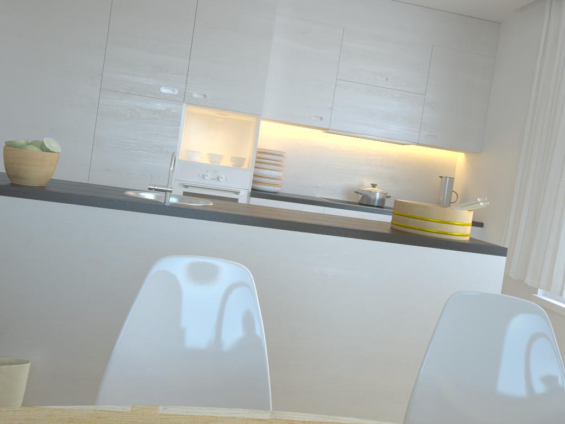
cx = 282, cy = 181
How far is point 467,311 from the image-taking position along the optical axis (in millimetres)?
1348

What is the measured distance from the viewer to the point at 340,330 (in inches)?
81.8

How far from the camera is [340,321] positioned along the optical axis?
2.08 meters

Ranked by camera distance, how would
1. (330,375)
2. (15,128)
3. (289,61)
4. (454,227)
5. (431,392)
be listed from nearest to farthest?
1. (431,392)
2. (330,375)
3. (454,227)
4. (15,128)
5. (289,61)

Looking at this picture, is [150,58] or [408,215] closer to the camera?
[408,215]

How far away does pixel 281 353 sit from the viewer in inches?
80.2

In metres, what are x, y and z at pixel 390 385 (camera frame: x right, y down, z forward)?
(0.47, 0.89, 2.13)

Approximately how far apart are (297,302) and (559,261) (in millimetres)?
2015

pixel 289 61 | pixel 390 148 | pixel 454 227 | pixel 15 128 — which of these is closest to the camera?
pixel 454 227

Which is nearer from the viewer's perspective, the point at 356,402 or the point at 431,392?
the point at 431,392

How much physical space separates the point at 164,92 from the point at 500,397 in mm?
3031

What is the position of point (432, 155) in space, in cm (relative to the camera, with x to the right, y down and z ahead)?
(144, -24, 467)

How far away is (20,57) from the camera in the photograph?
11.4 feet

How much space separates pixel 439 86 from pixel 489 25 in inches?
28.2

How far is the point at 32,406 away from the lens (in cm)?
188

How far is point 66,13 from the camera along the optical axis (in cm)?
350

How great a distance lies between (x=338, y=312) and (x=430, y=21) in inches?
120

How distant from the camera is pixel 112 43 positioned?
3.57 meters

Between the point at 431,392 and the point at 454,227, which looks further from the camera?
the point at 454,227

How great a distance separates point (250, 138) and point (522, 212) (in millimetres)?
2207

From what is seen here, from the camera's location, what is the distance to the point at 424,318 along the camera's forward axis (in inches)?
84.3

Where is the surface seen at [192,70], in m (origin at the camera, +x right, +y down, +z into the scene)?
(-0.68, -0.83, 3.67)

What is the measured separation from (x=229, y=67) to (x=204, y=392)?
2.87 m
